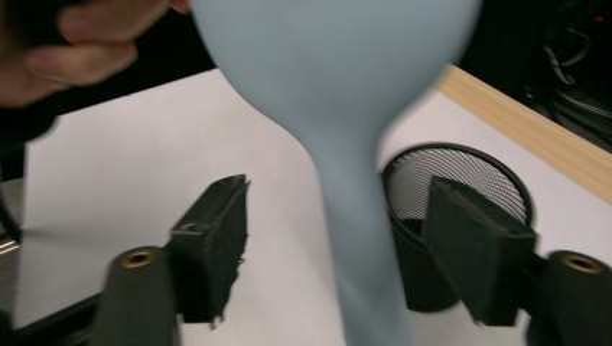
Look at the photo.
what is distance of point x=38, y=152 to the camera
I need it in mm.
392 mm.
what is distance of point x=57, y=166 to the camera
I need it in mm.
373 mm.
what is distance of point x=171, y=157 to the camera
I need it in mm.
372 mm.
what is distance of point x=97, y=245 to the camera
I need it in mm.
298 mm.
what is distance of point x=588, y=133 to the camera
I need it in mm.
1327 mm.
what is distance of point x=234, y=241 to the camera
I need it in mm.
83 mm.
